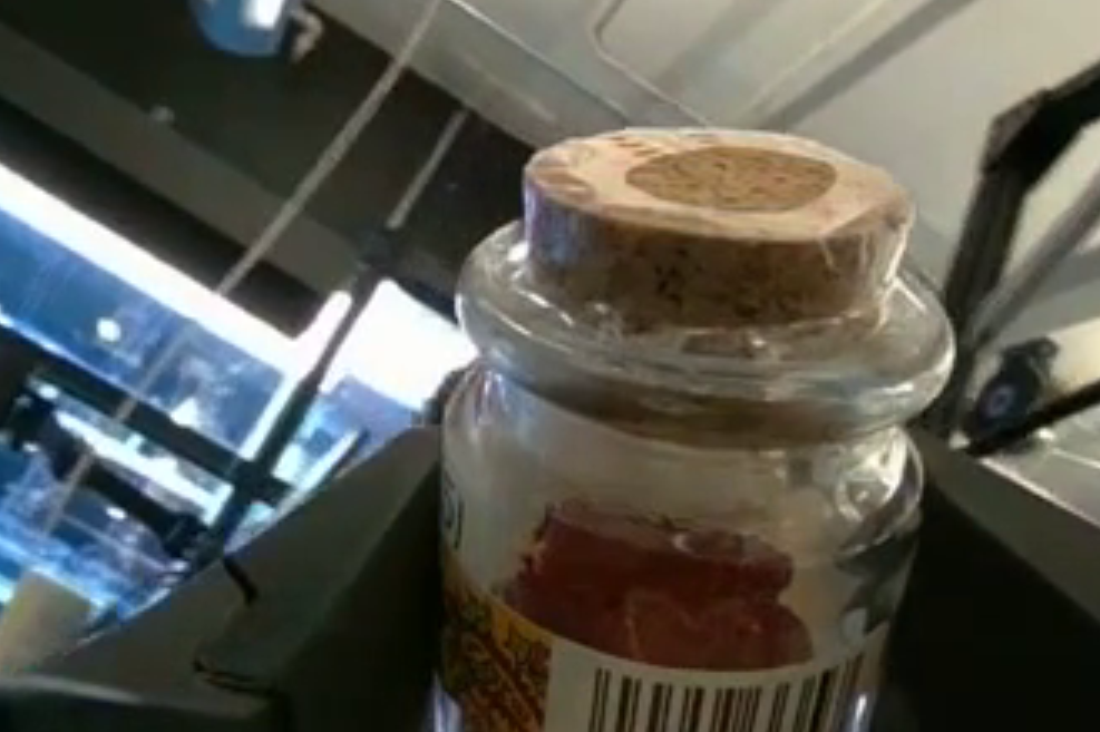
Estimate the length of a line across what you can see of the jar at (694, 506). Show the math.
Actual size ≈ 3.7 cm
Edges: (442, 492), (912, 519)
Size in pixels = √((912 − 442)² + (519 − 492)²) = 471 px
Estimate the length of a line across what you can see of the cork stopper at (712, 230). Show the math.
Actual size ≈ 2.8 cm
Edges: (526, 230), (904, 230)
Size in pixels = 904 − 526 = 378 px
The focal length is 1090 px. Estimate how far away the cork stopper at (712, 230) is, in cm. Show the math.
Depth = focal length × actual size ÷ size in pixels = 1090 × 2.8 ÷ 378 = 8.1 cm
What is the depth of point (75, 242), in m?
3.095
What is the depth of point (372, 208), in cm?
331.7
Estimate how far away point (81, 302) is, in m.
3.138
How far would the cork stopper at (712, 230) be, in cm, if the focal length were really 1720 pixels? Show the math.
Depth = focal length × actual size ÷ size in pixels = 1720 × 2.8 ÷ 378 = 12.7 cm
